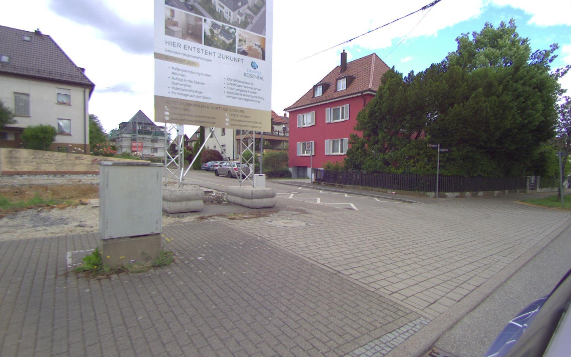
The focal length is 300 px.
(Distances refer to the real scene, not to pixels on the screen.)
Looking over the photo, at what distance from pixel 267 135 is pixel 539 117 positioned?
100ft

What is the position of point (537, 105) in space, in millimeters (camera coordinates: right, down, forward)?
(12811, -3355, 14787)

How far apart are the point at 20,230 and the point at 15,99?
1113 inches

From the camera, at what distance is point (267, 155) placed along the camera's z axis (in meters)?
29.6

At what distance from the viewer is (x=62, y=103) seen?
2793 cm

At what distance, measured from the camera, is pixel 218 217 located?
769cm

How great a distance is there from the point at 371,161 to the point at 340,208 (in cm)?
799

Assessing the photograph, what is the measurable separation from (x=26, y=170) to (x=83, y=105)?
26.8 ft

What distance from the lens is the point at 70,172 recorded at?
25616 millimetres

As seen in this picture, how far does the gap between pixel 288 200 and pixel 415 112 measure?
8427 millimetres

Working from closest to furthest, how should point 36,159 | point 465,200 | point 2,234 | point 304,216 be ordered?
point 2,234
point 304,216
point 465,200
point 36,159

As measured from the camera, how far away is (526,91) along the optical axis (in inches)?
579

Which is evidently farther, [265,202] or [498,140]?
[498,140]

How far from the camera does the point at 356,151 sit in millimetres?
18680

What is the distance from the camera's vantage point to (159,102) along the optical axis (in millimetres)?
8385

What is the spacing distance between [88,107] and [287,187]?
77.0 feet

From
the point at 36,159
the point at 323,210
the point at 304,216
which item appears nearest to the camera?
the point at 304,216

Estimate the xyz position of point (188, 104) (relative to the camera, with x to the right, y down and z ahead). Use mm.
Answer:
(-2820, -2050, 8897)

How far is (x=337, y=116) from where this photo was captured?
27079 mm

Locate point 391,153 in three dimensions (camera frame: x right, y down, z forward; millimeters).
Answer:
(6267, -1152, 16790)

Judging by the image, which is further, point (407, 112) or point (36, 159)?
point (36, 159)

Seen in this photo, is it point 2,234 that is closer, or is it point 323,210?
point 2,234

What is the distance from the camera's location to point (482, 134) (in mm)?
14763
